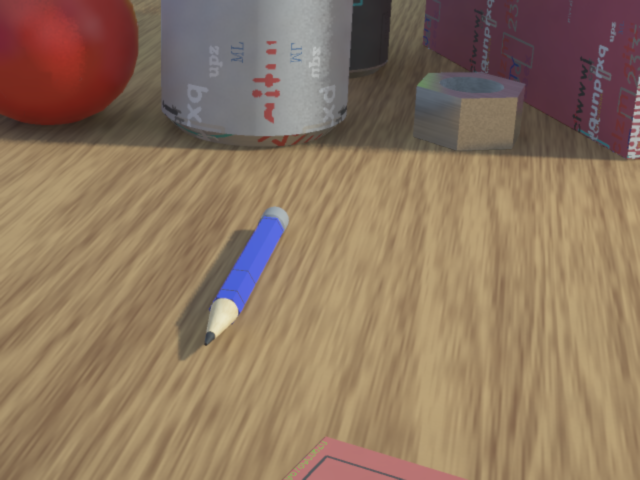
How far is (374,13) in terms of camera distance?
0.54 meters

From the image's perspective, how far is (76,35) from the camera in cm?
42.7

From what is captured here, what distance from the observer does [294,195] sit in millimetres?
400

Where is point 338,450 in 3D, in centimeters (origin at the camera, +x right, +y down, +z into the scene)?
(0.3, 3.5, 20.0)

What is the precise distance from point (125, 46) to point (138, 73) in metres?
0.10

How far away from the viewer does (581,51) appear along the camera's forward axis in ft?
1.56

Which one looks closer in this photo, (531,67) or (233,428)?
(233,428)

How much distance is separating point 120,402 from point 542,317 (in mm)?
116

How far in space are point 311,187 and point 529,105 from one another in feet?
0.50

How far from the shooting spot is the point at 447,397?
27.7cm

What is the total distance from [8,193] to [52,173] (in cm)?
2.4

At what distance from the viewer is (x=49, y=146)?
43.7 centimetres

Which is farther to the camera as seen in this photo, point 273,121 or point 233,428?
point 273,121

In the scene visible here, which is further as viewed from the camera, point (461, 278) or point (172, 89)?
point (172, 89)

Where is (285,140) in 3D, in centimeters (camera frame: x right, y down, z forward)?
(-1.3, -3.7, 44.6)

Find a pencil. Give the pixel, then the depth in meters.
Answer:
(246, 272), 0.319 meters

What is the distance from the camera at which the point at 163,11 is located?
0.45 metres

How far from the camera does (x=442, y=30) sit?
596mm
